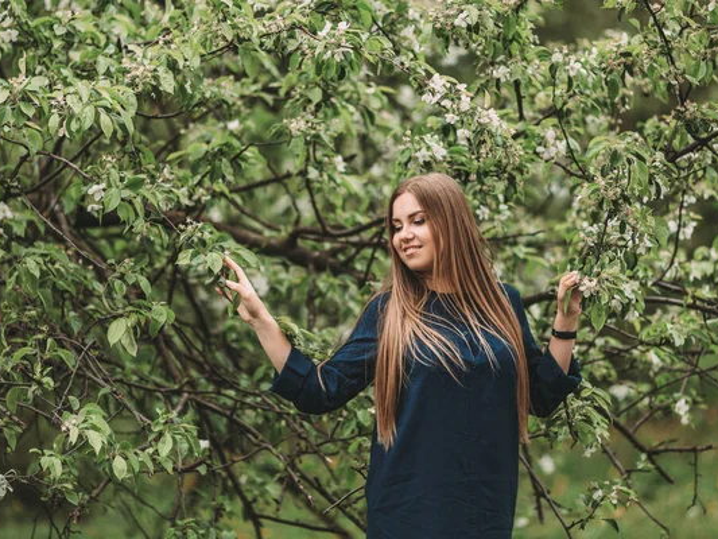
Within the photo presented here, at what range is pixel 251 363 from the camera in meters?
8.66

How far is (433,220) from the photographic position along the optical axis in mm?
4786

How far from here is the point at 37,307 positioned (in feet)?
19.7

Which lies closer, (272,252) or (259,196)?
(272,252)

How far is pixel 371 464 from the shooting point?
4719mm

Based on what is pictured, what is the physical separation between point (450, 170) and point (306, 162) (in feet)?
3.60

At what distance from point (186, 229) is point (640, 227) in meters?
1.14

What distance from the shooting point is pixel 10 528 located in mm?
14359

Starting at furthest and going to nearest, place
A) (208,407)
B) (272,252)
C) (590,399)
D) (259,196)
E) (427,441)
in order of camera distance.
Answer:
1. (259,196)
2. (272,252)
3. (208,407)
4. (590,399)
5. (427,441)

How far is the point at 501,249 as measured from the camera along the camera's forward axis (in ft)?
26.3

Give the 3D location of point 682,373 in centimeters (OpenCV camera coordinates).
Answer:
(126, 41, 754)

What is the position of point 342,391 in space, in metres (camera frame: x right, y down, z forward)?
(-0.04, 0.30, 4.73)

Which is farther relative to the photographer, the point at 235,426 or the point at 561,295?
the point at 235,426

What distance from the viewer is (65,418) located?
16.0ft

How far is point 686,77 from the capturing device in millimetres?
5589

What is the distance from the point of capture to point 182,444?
5194 mm

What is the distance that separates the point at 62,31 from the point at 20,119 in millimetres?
1447

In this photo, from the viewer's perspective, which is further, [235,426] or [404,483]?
[235,426]

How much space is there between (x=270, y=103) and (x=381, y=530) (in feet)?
11.2

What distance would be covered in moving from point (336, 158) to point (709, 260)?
4.97 feet

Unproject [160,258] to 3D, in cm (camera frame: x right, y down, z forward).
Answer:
(-80, -5, 782)

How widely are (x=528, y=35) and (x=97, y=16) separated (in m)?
2.07

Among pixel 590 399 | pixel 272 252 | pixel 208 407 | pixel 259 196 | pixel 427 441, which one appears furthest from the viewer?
pixel 259 196
